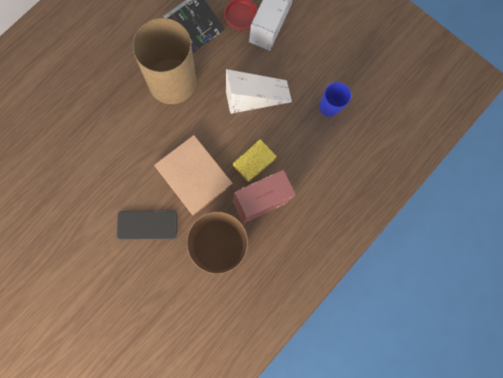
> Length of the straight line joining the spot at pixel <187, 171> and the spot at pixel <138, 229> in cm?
17.7
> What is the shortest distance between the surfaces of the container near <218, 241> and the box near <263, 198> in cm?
1.8
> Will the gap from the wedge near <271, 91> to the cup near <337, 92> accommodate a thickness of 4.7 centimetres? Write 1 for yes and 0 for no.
1
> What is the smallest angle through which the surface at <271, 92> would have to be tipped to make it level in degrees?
42
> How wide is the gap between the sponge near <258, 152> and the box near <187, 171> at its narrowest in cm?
3.0
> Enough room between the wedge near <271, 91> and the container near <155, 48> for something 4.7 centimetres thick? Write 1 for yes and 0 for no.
1
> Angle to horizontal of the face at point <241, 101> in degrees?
90
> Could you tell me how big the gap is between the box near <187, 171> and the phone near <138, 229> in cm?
2.6
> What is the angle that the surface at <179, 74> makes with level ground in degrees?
90
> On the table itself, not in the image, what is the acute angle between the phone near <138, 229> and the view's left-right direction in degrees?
1
